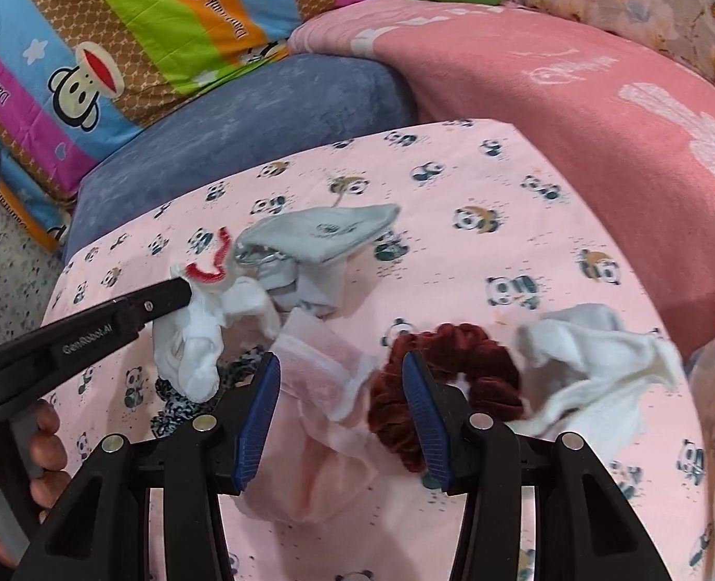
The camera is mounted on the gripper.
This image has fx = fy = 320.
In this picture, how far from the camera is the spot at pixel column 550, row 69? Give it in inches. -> Approx. 10.8 inches.
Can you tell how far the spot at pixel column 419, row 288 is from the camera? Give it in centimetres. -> Approx. 20.3 centimetres.
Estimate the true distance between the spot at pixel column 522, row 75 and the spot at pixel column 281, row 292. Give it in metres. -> Approx. 0.372 metres.
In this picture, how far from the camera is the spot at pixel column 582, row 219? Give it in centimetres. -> Approx. 20.6 centimetres.
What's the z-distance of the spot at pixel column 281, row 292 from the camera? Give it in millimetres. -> Approx. 189 millimetres.
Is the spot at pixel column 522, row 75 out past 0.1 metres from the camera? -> Yes.
